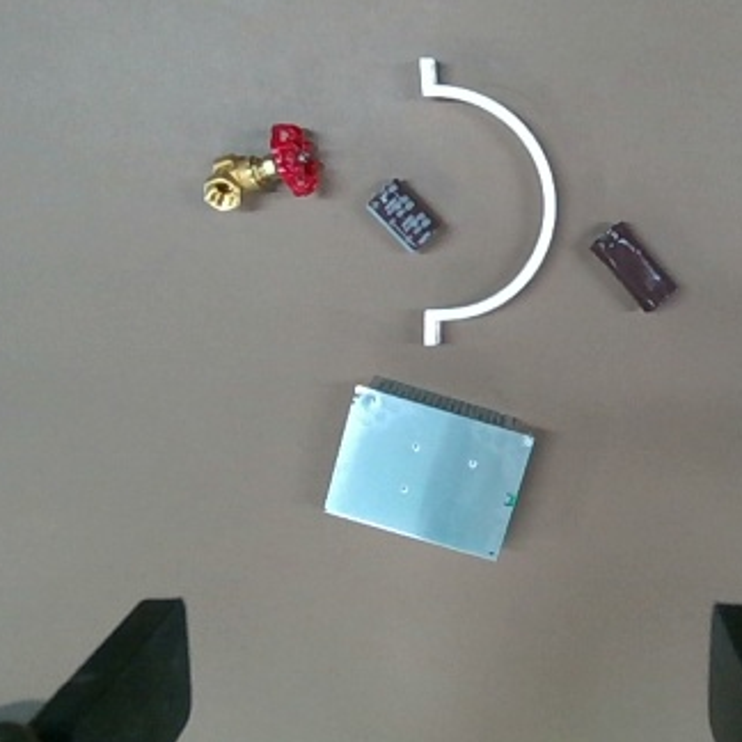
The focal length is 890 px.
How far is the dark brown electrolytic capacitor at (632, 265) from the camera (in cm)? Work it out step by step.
Real size ≈ 6.4 cm
Edge pixels: (605, 231), (663, 302)
Apparent size = √((663 − 605)² + (302 − 231)²) = 92 px
Distance from the camera = focal length × real size ÷ apparent size = 890 × 6.4 ÷ 92 = 61.9 cm
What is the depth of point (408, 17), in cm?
61.4
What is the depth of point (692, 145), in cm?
62.1
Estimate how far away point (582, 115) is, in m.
0.621
